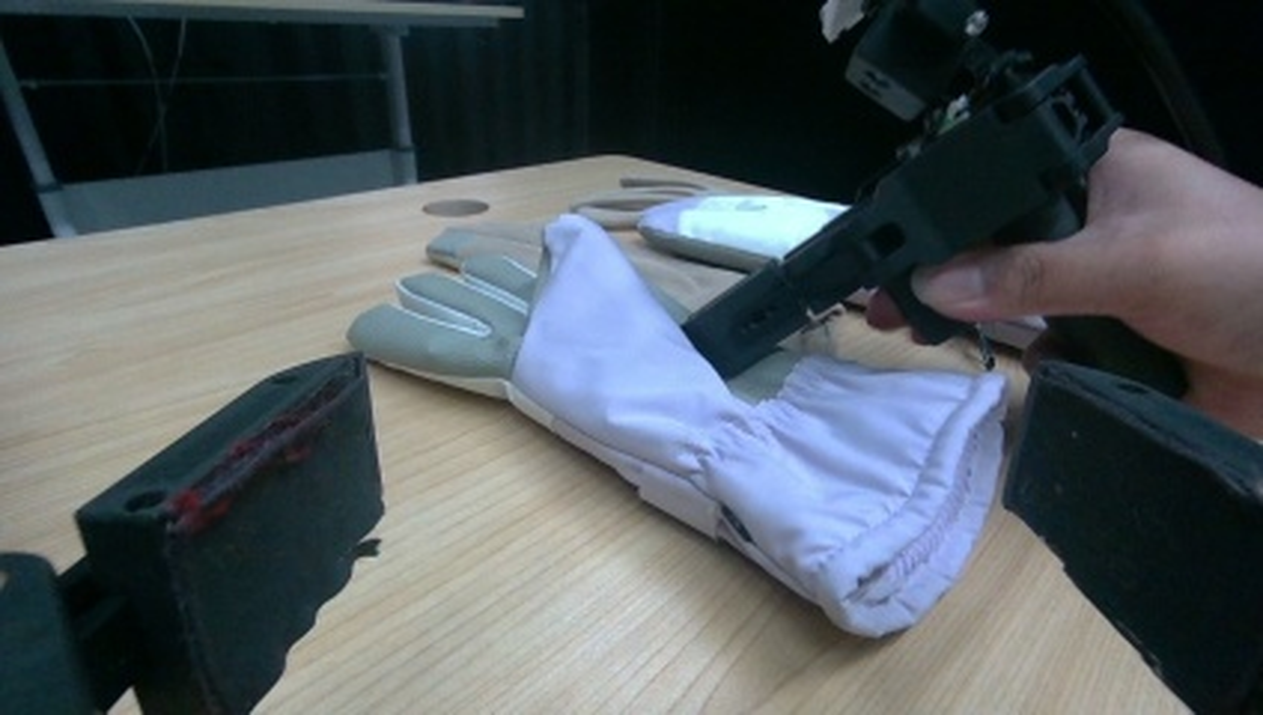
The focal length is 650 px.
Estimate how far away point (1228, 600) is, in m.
0.061
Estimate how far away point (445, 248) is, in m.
0.372
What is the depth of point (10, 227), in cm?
124.3
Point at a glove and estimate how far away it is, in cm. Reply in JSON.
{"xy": [823, 463], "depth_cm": 18.2}
